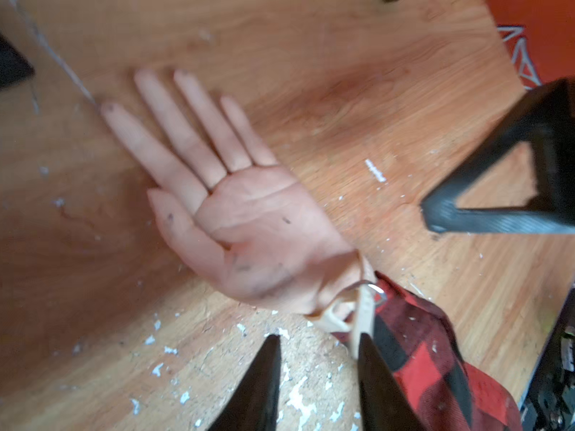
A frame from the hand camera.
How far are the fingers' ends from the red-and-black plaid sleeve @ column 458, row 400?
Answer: That's about 12.2 centimeters.
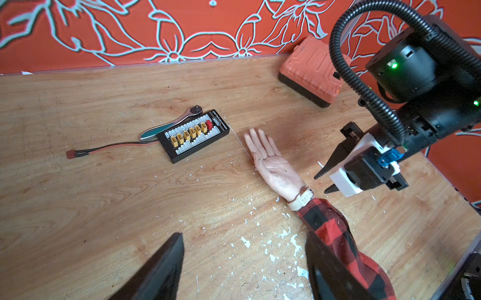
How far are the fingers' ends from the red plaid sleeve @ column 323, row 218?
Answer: That's about 26.2 centimeters.
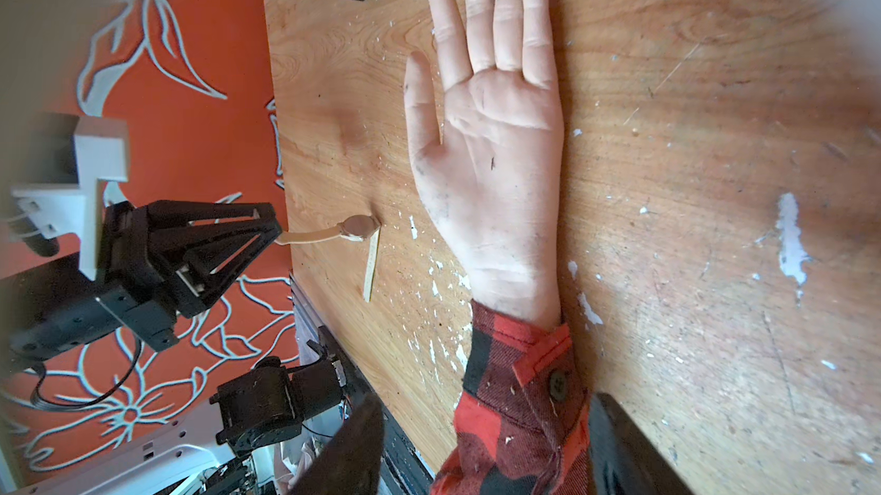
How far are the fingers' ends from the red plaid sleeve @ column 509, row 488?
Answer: That's about 11.1 centimeters.
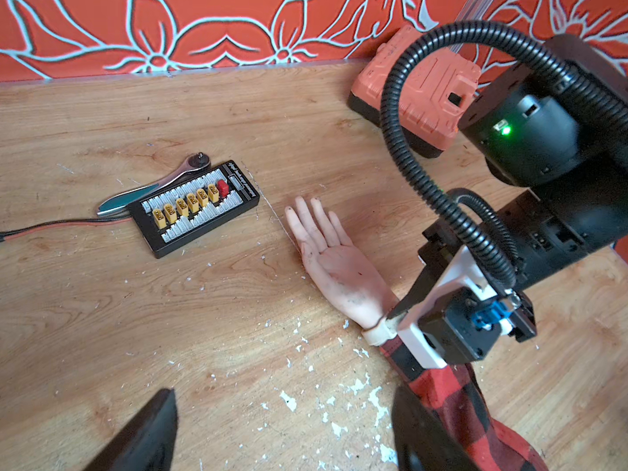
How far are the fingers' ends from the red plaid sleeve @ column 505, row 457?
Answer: That's about 29.9 centimeters.
